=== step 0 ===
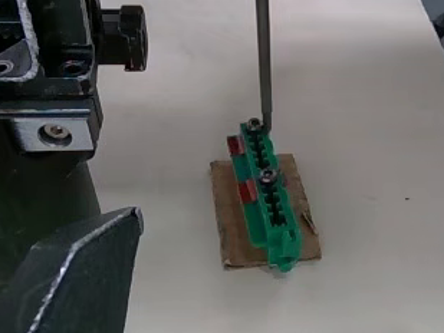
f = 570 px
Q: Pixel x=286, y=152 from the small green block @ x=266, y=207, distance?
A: 3.8 cm
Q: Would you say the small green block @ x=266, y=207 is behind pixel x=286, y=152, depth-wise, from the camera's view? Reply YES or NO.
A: NO
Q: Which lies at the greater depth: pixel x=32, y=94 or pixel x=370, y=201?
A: Pixel x=370, y=201
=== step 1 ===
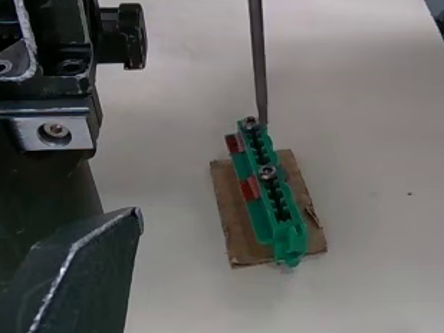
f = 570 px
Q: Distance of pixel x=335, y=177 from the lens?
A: 17.6 cm
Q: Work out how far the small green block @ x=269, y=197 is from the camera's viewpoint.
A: 15.6 cm
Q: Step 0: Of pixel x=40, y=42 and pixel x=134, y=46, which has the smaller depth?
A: Pixel x=40, y=42
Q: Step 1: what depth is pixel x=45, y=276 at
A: 7.1 cm
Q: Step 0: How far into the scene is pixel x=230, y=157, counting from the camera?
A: 18.6 cm
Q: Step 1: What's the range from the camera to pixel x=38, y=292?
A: 6.9 cm
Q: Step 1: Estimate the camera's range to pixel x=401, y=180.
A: 17.3 cm
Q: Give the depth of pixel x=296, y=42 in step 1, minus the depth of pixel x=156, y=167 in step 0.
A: 4.2 cm
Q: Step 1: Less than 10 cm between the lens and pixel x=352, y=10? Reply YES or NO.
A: NO
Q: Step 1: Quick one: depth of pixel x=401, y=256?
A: 15.4 cm
